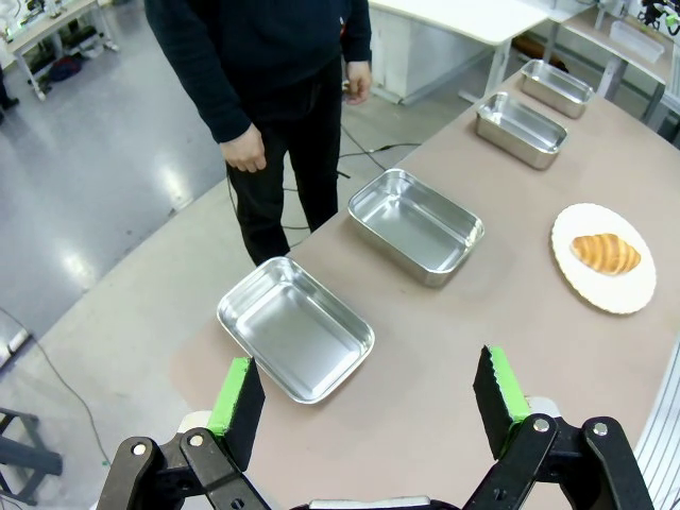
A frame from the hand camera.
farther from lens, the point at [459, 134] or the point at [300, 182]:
point at [300, 182]
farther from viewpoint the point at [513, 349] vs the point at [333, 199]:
point at [333, 199]
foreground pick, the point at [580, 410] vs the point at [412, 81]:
point at [580, 410]
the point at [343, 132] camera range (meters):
2.09
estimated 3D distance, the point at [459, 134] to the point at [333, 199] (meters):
0.68
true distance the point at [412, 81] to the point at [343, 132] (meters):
0.53
